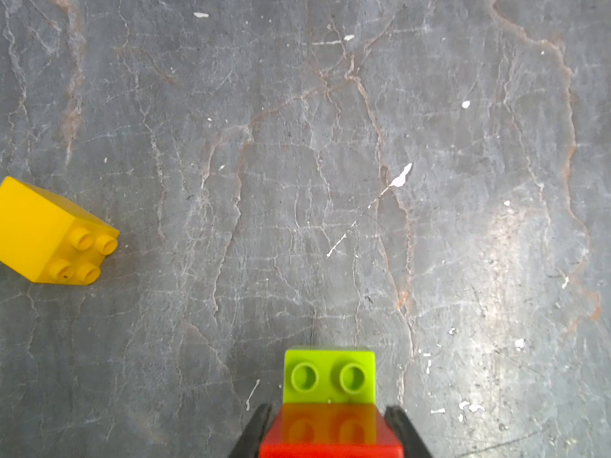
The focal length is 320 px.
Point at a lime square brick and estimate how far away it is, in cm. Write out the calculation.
Position in the image: (329, 375)
Edges: (284, 374), (374, 375)
Apparent size = sqrt((374 - 284)**2 + (375 - 374)**2) = 90 px
Physical size ~ 3.0 cm
Distance = focal length * physical size / apparent size = 320 * 3.0 / 90 = 10.7 cm
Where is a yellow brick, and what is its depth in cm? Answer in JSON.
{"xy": [33, 229], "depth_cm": 14.2}
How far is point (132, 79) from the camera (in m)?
0.185
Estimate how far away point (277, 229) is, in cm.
17.4
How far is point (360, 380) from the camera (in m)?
0.104
